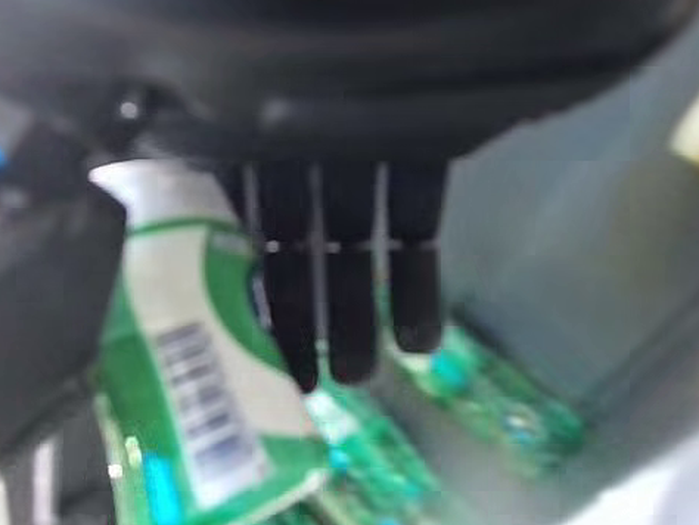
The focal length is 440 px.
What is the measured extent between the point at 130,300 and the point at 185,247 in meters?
0.014

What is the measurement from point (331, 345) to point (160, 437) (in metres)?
0.046

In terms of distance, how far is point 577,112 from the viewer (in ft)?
1.085

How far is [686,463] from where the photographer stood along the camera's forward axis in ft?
0.343

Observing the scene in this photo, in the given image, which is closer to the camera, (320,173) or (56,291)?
(56,291)

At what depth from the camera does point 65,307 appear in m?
0.060

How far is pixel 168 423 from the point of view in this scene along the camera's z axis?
73mm

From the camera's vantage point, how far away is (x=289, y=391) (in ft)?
0.271

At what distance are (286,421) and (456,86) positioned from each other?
2.44 inches

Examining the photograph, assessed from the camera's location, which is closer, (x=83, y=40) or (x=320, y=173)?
(x=83, y=40)

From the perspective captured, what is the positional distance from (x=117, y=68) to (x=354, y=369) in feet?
0.273

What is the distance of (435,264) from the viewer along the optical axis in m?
0.121

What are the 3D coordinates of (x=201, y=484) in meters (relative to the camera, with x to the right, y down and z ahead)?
(-0.023, 0.035, 0.071)

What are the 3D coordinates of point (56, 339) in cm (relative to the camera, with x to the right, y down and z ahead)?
(-4.0, 1.1, 6.1)

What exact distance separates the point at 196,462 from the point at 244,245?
4.0 centimetres

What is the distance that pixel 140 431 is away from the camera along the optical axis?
0.241 ft

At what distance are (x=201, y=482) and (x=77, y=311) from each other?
0.033m

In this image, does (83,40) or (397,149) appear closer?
(83,40)

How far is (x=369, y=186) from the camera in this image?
10.2 cm

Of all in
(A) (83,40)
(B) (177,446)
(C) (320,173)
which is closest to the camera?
(A) (83,40)

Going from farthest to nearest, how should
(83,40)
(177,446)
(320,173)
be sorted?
(320,173)
(177,446)
(83,40)

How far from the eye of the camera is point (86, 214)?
0.195 feet

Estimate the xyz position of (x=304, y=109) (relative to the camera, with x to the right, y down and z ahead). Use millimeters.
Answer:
(-7, -22, 63)
